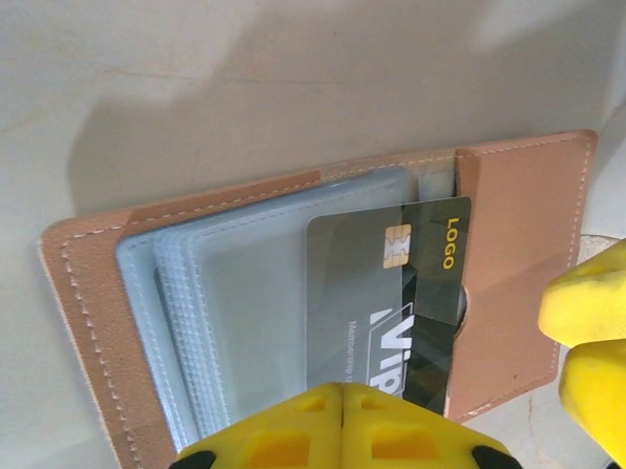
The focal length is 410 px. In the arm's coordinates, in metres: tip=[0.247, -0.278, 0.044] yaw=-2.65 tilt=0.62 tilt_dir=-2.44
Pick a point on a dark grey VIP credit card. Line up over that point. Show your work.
Dark grey VIP credit card: pixel (385, 267)
Where the gripper would land: (316, 379)
Error right in the picture ≈ 0.020 m
Error up in the picture ≈ 0.025 m
Picture right, in the arm's axes = (cos(yaw), sin(yaw)) = (cos(-2.65), sin(-2.65)) = (-0.882, -0.472)
Picture up, in the arm's axes = (-sin(yaw), cos(yaw)) = (0.472, -0.882)
Move = error right × picture right + error up × picture up = 0.020 × (-0.882, -0.472) + 0.025 × (0.472, -0.882) = (-0.006, -0.031) m
New position = tip + move = (0.247, -0.278) + (-0.006, -0.031) = (0.241, -0.309) m
Distance to move = √((-0.006)² + (-0.031)²) = 0.032 m
Already lined up (within 0.02 m)? 0.032 ≥ 0.02, so no
